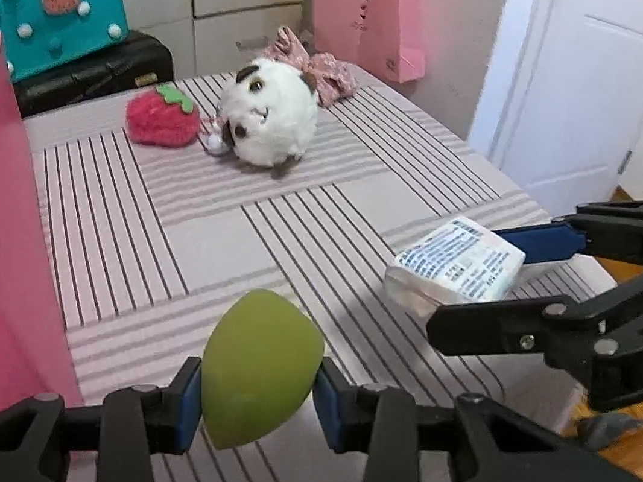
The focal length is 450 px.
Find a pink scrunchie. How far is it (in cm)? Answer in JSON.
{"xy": [336, 82], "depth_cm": 39.3}
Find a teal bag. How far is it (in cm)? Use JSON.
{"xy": [55, 11], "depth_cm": 67.4}
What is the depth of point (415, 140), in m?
0.37
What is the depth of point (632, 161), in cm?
117.6
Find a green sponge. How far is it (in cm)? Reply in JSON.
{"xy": [266, 349], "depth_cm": 14.0}
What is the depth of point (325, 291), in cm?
25.2
